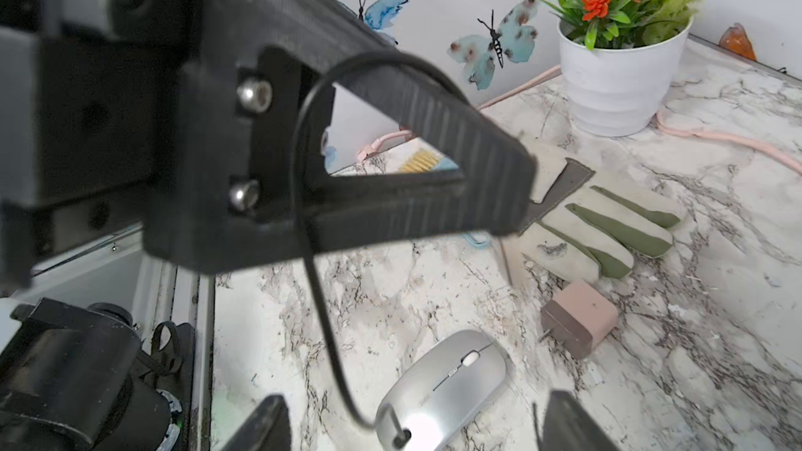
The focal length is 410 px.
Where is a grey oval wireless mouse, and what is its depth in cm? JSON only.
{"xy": [453, 379], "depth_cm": 31.3}
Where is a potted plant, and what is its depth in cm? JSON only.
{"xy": [624, 3], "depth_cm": 38.8}
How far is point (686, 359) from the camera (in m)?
0.31
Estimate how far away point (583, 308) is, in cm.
32.6
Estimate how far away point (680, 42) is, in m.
0.40
